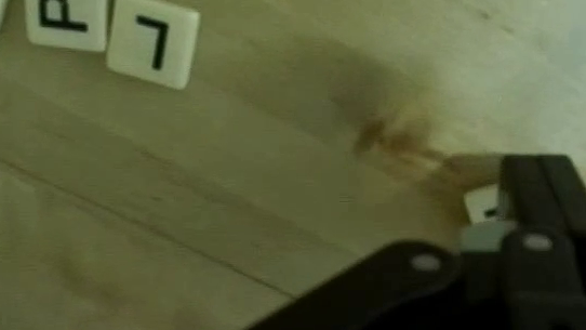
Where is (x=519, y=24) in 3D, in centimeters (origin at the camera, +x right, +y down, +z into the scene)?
(5.0, -3.1, 17.0)

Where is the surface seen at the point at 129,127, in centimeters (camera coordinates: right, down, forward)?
(-3.9, -0.9, 19.9)

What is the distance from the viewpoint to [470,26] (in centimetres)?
17.2

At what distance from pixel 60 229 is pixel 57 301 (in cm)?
2.1

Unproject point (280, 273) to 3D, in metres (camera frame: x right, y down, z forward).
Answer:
(-0.003, 0.027, 0.205)

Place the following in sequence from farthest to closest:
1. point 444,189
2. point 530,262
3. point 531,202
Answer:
point 444,189, point 531,202, point 530,262

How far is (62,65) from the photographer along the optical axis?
0.643 ft

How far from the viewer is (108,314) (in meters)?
0.22

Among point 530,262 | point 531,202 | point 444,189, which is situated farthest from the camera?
point 444,189

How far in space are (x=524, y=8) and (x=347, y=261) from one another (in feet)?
0.25

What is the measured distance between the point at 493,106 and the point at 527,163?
0.03 meters

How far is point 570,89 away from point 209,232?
0.312ft

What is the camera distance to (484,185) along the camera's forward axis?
0.18 meters

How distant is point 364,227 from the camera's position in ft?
0.64

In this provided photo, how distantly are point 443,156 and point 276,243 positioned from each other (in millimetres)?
48

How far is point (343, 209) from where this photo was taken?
0.20 metres

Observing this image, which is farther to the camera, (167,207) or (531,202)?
(167,207)

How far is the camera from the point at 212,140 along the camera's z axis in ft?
0.64

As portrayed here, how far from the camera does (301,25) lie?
0.18 m

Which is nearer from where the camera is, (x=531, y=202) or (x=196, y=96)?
(x=531, y=202)

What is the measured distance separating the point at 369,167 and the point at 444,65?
1.22 inches

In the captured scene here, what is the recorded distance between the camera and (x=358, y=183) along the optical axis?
0.19m

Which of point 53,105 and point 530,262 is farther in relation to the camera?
point 53,105
